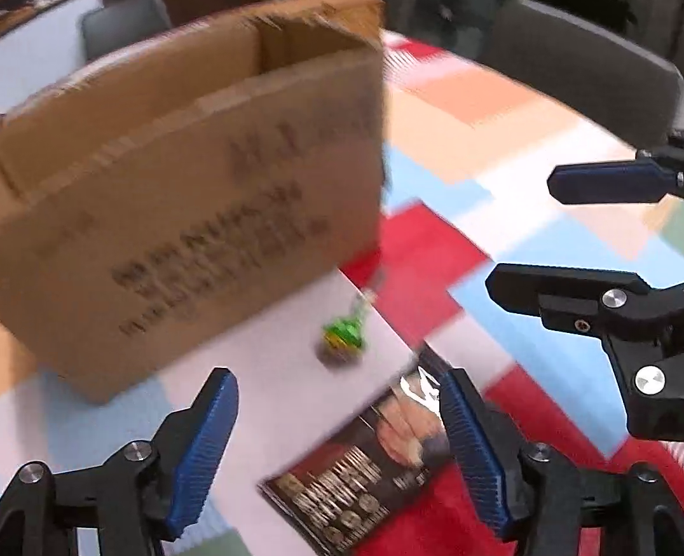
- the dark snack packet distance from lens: 0.173m.
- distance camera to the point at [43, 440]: 0.194m.
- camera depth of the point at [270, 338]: 0.242m.
